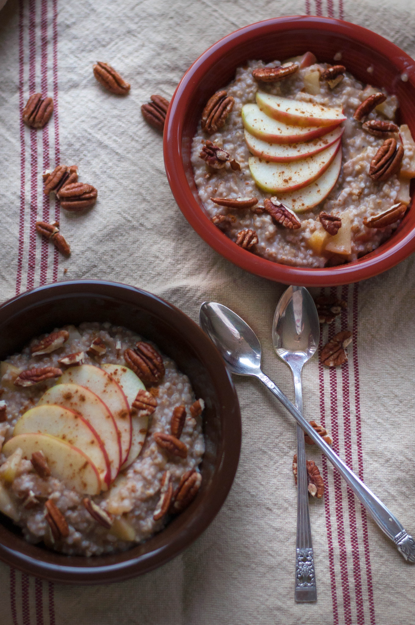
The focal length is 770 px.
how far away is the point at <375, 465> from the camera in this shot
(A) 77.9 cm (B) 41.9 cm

(B)

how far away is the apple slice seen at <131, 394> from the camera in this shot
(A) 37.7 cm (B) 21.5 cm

(A)

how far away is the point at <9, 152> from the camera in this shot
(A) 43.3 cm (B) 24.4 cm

(A)

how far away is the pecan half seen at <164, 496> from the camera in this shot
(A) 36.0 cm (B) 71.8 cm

(A)

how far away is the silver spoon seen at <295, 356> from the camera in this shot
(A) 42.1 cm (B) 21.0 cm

(A)

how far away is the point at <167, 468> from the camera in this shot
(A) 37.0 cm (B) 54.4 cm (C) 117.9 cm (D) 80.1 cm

(A)

